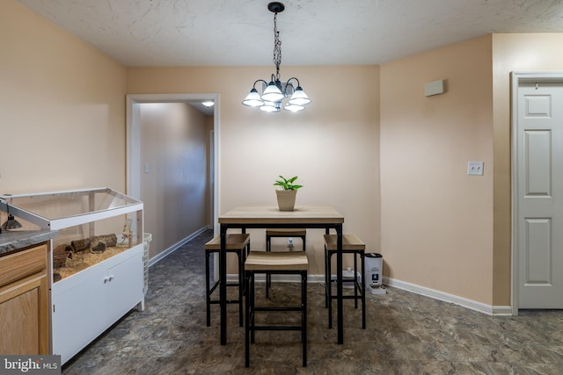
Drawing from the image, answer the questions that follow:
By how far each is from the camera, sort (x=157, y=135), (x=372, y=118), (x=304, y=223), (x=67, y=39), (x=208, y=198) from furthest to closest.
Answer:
(x=208, y=198)
(x=157, y=135)
(x=372, y=118)
(x=67, y=39)
(x=304, y=223)

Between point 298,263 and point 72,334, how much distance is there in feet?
4.96

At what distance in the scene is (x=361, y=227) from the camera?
10.6ft

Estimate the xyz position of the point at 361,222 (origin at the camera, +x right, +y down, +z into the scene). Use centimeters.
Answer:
(95, 41, 321)

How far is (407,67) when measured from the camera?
2.97 metres

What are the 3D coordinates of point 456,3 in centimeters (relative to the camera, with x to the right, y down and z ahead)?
(132, -138, 206)

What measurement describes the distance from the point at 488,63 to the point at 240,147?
2.56 m

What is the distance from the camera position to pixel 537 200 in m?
2.45

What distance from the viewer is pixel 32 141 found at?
2.11 m

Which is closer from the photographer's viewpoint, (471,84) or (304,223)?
(304,223)

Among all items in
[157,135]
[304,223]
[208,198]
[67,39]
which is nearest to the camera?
[304,223]

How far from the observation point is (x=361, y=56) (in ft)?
9.67

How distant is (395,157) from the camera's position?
3068 millimetres

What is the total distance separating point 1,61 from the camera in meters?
1.89

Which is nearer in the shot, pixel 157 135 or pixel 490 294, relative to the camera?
pixel 490 294

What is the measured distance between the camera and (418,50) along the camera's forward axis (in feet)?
9.20

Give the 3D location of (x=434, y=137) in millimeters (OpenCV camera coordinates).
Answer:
(1557, -511, 2793)

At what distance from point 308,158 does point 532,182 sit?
2107mm

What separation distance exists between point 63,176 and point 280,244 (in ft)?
7.28

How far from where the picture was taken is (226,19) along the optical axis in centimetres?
226

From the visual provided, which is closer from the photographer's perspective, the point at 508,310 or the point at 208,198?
the point at 508,310

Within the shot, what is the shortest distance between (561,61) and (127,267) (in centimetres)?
416

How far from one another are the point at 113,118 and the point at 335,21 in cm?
253
